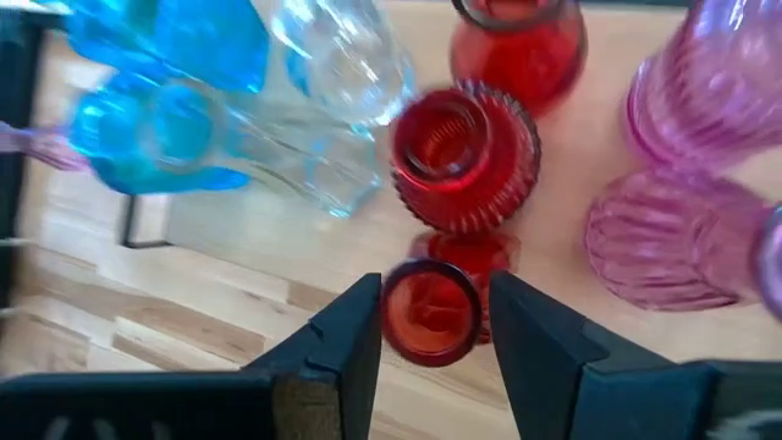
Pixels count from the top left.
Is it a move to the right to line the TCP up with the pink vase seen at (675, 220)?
Yes
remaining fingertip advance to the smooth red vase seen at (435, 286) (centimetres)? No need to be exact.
2
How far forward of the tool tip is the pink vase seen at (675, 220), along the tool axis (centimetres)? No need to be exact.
3
